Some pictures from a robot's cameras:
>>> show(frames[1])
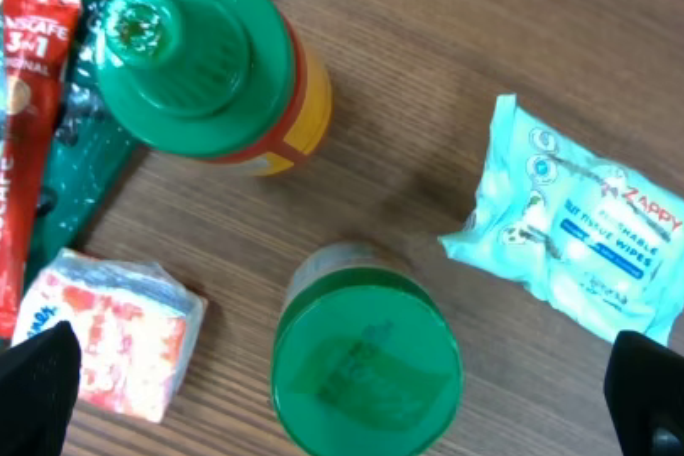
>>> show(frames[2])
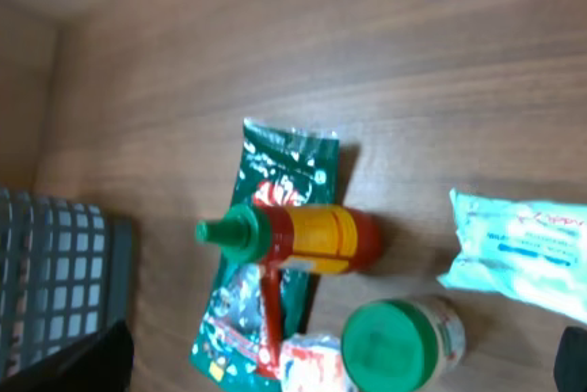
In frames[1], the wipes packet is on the right.
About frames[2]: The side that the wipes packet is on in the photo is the right.
